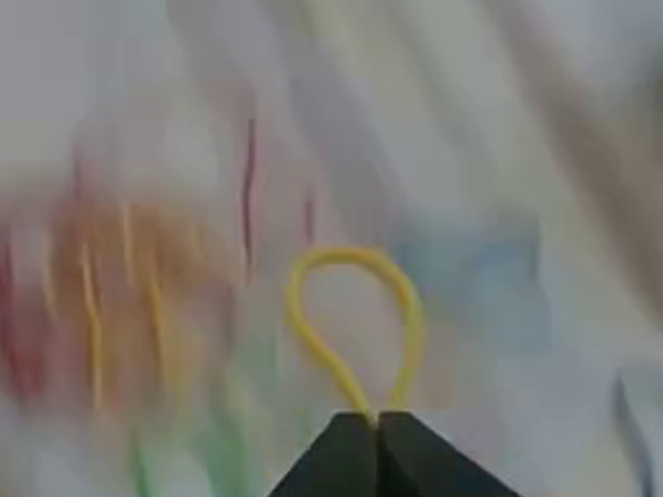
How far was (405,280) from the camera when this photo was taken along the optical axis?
1.105 feet

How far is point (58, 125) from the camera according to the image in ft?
1.059

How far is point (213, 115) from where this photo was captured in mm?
354

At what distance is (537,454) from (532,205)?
0.125 m

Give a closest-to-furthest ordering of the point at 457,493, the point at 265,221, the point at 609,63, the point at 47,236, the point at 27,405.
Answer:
the point at 457,493
the point at 27,405
the point at 47,236
the point at 265,221
the point at 609,63

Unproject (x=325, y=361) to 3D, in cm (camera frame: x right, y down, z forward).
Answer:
(-0.3, 4.1, 30.0)

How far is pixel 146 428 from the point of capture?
262 mm

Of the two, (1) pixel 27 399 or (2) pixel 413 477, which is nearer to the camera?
(2) pixel 413 477

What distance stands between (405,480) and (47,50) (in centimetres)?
30.5

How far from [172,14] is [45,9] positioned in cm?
5.6

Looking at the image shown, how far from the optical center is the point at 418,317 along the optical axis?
328 millimetres

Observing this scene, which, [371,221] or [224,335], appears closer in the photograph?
[224,335]

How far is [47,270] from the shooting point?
0.926 ft

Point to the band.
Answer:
[358, 397]

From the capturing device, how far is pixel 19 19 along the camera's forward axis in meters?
0.349

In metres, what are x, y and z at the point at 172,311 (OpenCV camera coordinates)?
(-0.055, 0.022, 0.289)

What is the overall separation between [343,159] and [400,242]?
46mm

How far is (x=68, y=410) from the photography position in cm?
25.7
